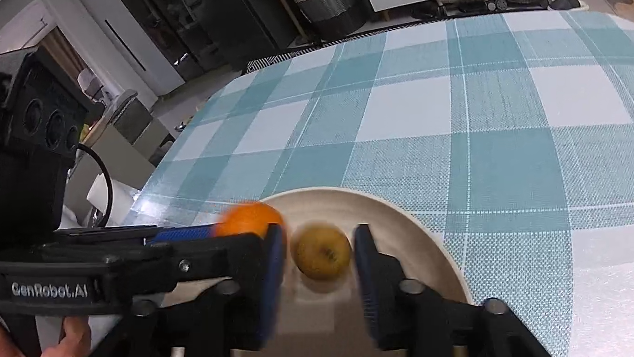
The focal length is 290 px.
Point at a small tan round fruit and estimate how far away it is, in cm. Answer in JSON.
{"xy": [321, 248], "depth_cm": 13.4}
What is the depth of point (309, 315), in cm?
14.6
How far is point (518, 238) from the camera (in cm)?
12.1
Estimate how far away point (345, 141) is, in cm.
23.8
